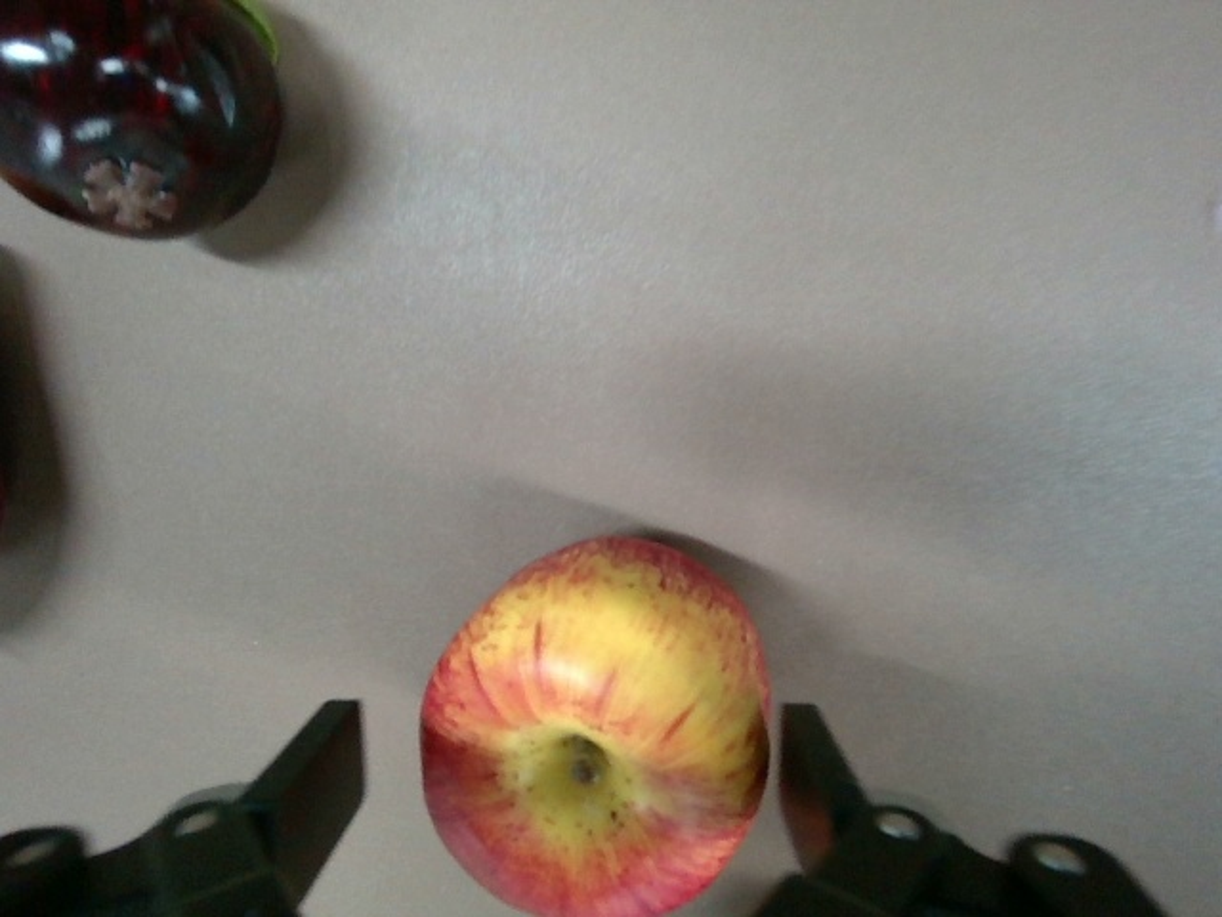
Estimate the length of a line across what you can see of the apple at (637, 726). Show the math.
Real size ≈ 6.8 cm
Endpoints: (421, 726), (766, 726)
Size in the image = 766 - 421 = 345 px
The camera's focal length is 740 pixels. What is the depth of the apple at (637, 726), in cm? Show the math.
Depth = focal length · real size / size in the image = 740 · 6.8 / 345 = 14.6 cm
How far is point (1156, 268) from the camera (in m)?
0.158
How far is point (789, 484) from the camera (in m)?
0.181
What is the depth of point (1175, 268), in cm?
15.8
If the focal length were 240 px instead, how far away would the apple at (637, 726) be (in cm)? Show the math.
Depth = focal length · real size / size in the image = 240 · 6.8 / 345 = 4.7 cm
